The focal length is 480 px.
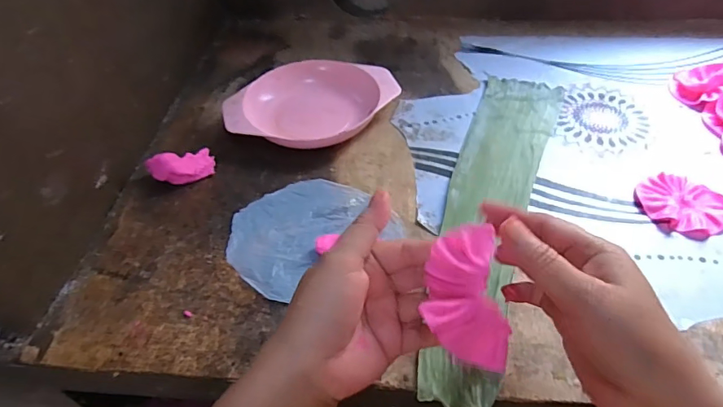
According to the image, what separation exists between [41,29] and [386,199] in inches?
11.58

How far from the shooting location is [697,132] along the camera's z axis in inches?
19.41

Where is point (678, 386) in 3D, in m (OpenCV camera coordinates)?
(0.144, 0.083, 0.217)

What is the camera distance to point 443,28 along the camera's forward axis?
2.232 ft

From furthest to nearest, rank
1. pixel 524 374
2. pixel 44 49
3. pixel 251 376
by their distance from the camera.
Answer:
pixel 44 49
pixel 524 374
pixel 251 376

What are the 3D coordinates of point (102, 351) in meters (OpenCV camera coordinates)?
(-0.192, 0.110, 0.354)

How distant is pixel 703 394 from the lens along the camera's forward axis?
0.216m

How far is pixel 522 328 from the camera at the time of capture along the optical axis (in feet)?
1.155

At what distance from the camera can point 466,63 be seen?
0.601 meters

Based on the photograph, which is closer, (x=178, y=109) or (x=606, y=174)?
(x=606, y=174)

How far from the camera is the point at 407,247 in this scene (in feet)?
0.932

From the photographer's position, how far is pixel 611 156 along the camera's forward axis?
18.61 inches

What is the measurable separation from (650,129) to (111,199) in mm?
549

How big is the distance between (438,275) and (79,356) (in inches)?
10.78

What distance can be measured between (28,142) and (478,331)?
0.343m

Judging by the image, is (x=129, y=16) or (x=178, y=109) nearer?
(x=129, y=16)

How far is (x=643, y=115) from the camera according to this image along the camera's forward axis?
0.516 metres

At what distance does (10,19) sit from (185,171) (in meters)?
0.182

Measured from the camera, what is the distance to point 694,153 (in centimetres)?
47.2

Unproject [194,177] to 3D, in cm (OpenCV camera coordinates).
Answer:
(-16.5, -2.6, 47.4)

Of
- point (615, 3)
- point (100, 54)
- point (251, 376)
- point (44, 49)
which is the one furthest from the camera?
point (615, 3)

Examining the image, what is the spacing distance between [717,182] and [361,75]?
0.366 metres
